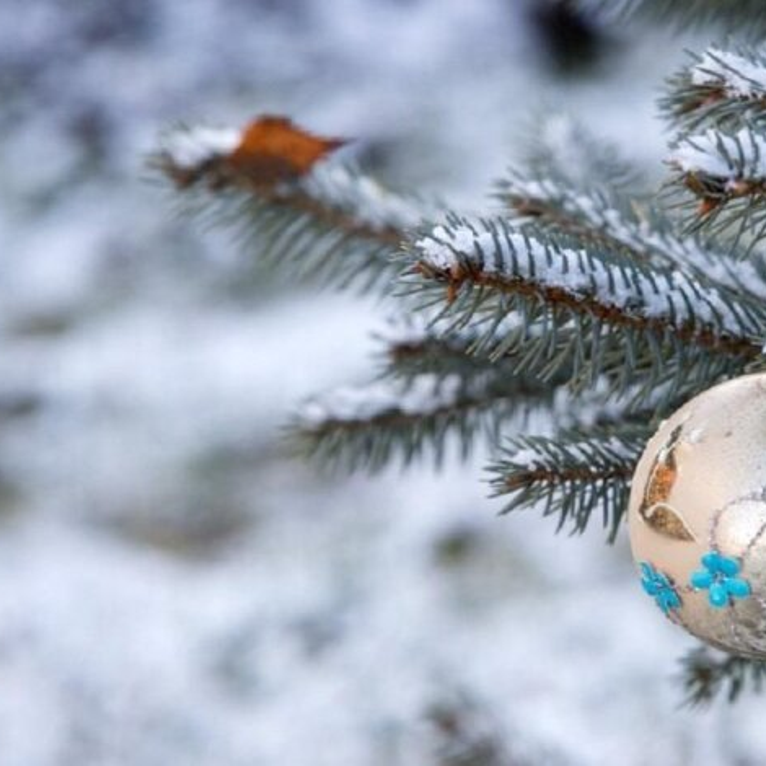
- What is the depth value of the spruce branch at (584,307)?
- 17.0 in
